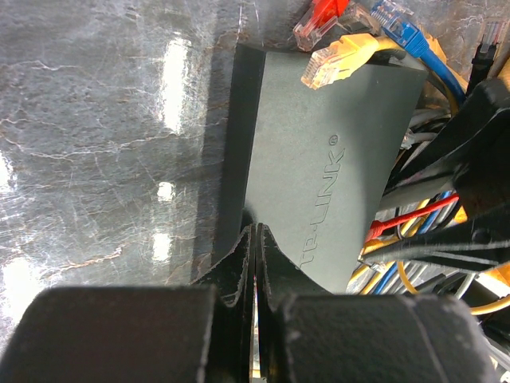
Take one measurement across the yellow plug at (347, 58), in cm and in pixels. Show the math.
Physical size ≈ 1.4 cm
Edge pixels: (338, 41), (354, 70)
Size in pixels = √((354 - 338)² + (70 - 41)²) = 33 px
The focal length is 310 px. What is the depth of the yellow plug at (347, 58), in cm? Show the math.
Depth = focal length × physical size / size in pixels = 310 × 1.4 / 33 = 13.2 cm
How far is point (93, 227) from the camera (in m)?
0.14
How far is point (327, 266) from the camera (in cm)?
20.7
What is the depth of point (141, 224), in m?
0.15
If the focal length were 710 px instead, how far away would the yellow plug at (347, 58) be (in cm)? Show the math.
Depth = focal length × physical size / size in pixels = 710 × 1.4 / 33 = 30.1 cm
